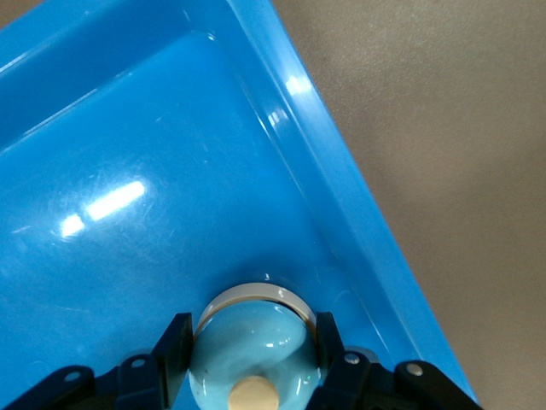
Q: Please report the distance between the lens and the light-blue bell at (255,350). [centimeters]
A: 13 centimeters
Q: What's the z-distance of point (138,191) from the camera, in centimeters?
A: 16 centimeters
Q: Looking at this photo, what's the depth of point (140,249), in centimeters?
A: 17 centimeters
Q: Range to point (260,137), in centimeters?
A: 16 centimeters
